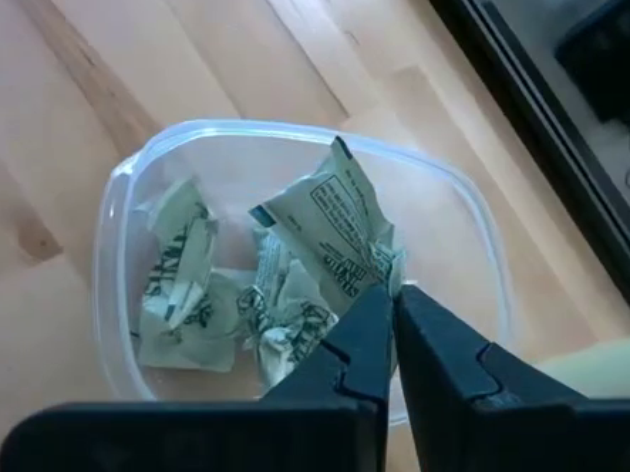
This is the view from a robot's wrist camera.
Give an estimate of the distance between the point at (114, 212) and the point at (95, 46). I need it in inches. 3.7
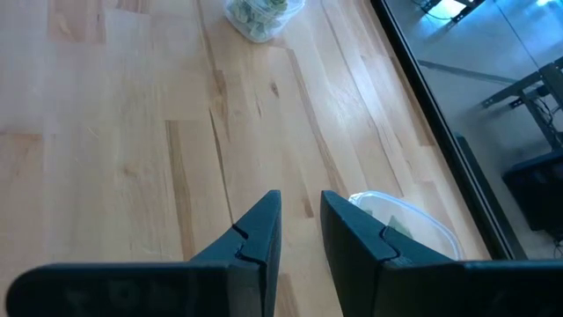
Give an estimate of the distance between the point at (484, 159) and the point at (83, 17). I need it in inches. 102.7
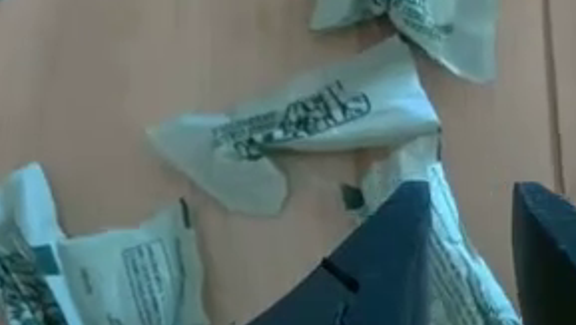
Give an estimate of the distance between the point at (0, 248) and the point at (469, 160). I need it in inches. 3.9
